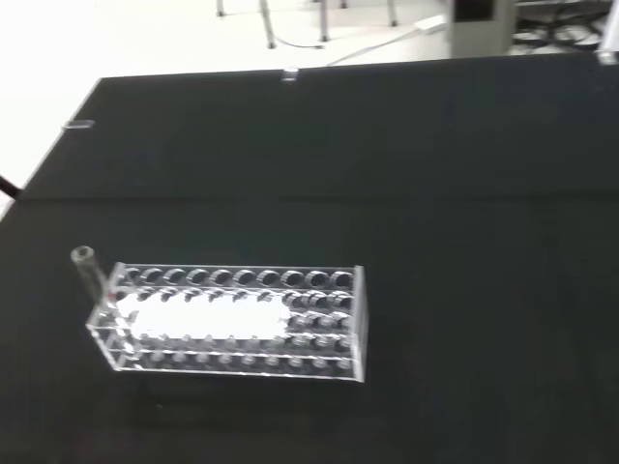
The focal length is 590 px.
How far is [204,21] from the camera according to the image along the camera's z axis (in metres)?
2.856

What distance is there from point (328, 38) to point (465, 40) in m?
0.709

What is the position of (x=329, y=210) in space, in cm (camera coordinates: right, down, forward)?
(2.1, -2.9, 73.9)

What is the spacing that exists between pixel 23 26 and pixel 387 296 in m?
2.965

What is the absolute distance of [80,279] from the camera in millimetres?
699

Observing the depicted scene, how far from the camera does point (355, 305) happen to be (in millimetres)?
535

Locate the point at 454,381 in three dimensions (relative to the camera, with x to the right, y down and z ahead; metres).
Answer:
(0.130, 0.137, 0.547)

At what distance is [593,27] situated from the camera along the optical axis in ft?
7.775

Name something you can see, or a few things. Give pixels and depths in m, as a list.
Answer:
- tube (86,270): 0.508 m
- rack (231,317): 0.571 m

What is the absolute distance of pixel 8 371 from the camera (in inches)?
24.19

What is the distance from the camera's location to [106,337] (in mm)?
574

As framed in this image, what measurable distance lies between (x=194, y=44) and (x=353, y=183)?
7.110ft

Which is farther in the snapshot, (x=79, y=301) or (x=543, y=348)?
(x=79, y=301)

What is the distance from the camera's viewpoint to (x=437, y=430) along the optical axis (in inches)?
20.25

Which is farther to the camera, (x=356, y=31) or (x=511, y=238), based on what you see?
(x=356, y=31)

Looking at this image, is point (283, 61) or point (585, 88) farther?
point (283, 61)

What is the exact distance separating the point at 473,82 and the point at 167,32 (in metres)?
2.239

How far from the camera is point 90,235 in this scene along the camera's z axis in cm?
75.5
